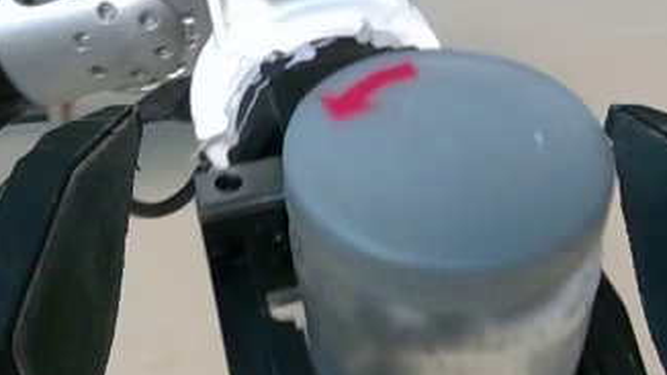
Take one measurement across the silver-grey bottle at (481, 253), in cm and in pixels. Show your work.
True span ~ 4.4 cm
Opposite edges: (297, 273), (602, 241)
Span in the image = sqrt((602 - 297)**2 + (273 - 241)**2) = 307 px
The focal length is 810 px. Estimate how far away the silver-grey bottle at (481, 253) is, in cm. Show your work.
Depth = focal length * true span / span in the image = 810 * 4.4 / 307 = 11.6 cm
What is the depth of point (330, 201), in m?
0.11
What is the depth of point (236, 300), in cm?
15.4
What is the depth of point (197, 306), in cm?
35.6
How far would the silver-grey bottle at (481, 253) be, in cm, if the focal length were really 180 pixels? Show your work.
Depth = focal length * true span / span in the image = 180 * 4.4 / 307 = 2.6 cm
